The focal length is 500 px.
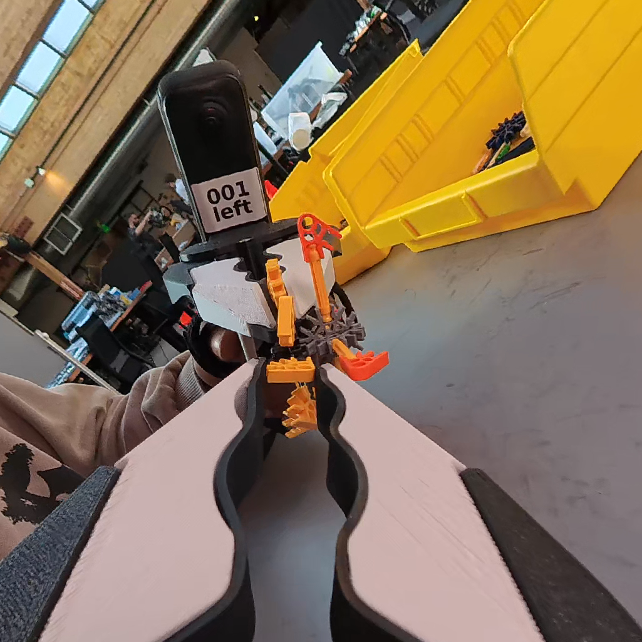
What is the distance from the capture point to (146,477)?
8.8cm

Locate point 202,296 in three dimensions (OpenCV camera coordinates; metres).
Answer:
(-0.050, -0.007, 0.216)

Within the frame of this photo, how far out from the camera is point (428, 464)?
9.5 centimetres

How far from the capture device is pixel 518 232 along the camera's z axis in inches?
14.44

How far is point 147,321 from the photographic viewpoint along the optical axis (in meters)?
4.785

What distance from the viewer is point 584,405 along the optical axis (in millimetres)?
208

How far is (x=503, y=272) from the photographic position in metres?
0.341

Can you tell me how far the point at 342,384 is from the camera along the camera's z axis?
0.124 m

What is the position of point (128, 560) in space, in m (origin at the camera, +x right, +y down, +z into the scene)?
(-0.029, 0.037, 0.069)

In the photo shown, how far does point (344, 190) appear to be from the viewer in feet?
1.527

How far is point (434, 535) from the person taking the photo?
77 mm

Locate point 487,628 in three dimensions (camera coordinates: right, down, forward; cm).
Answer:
(2.2, 4.1, 6.2)
